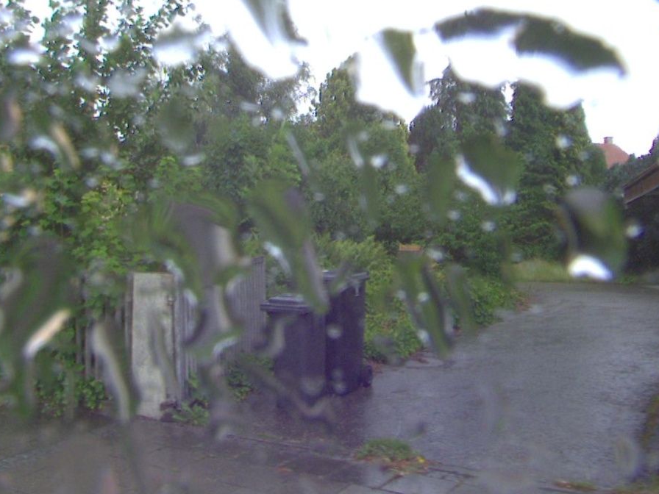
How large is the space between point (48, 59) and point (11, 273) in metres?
1.87

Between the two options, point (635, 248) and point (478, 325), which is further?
point (635, 248)

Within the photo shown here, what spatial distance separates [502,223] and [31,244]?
511 inches

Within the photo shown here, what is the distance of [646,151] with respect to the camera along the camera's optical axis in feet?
94.3

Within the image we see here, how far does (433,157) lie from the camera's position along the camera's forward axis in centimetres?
3146

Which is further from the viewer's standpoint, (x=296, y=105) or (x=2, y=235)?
(x=296, y=105)

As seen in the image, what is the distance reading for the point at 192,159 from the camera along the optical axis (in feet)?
23.8

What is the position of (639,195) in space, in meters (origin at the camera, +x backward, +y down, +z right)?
(-23.61, -1.60, 9.92)

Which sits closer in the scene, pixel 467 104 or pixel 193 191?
pixel 193 191

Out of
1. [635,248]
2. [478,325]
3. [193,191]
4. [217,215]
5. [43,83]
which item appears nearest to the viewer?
[193,191]

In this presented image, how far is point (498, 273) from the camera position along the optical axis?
62.1 feet

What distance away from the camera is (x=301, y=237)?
36.8 ft

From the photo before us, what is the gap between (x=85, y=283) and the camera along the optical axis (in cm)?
610

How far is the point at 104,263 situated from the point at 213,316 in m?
1.02

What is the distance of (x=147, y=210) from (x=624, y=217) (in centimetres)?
2417

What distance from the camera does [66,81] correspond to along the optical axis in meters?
6.00

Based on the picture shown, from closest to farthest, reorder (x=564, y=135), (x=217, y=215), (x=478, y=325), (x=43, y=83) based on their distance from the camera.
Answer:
(x=43, y=83)
(x=478, y=325)
(x=217, y=215)
(x=564, y=135)

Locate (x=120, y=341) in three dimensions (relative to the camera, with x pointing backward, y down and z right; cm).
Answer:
(-579, 73, -169)

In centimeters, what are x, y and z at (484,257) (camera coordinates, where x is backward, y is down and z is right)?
(-1883, 25, 397)

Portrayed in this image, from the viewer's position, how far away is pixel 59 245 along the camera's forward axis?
6564 mm

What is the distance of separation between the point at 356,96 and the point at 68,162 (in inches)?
1016

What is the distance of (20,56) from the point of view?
21.4 feet

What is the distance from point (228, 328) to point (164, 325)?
984 millimetres
